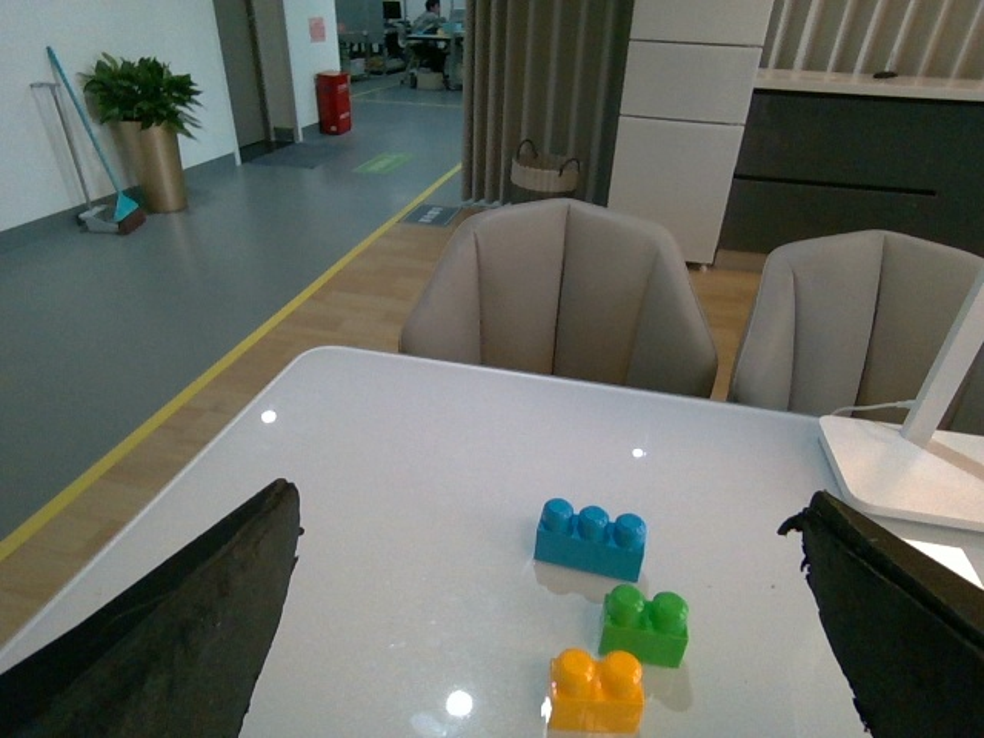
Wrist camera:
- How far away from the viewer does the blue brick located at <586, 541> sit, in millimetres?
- Depth: 539 mm.
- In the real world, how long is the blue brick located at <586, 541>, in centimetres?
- Maybe 9.4 cm.
